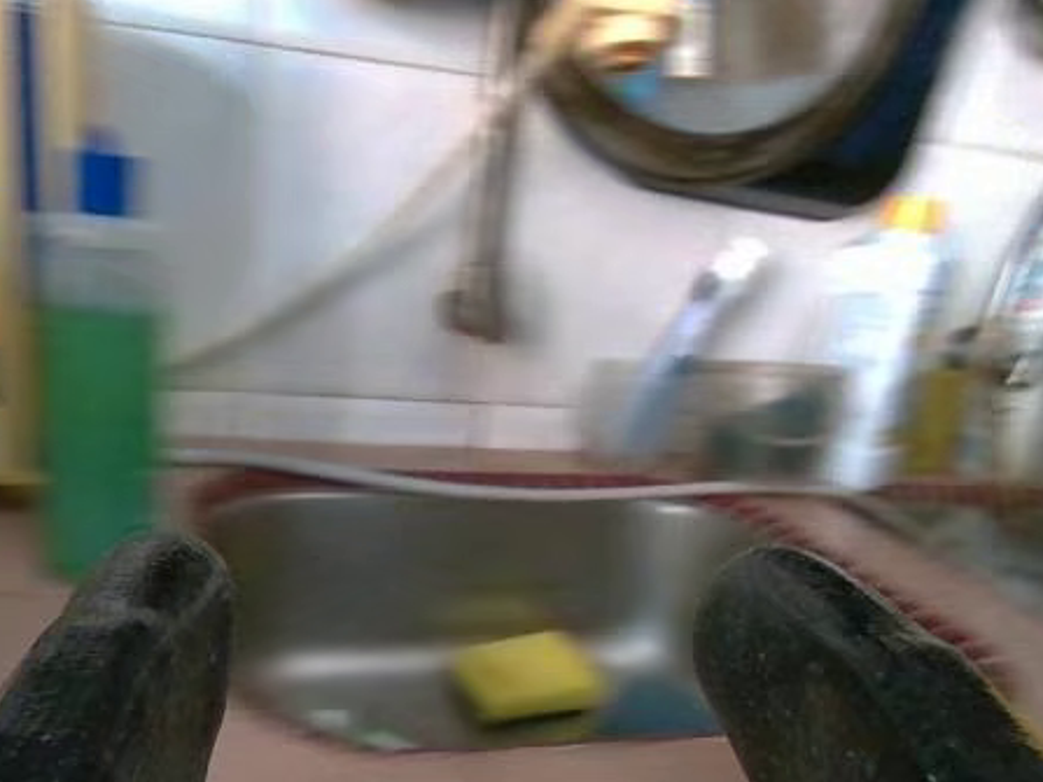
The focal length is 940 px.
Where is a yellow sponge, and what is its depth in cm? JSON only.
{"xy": [526, 675], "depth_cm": 68.1}
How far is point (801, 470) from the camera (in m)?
0.704
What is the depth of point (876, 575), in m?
0.578
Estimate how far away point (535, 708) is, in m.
0.664
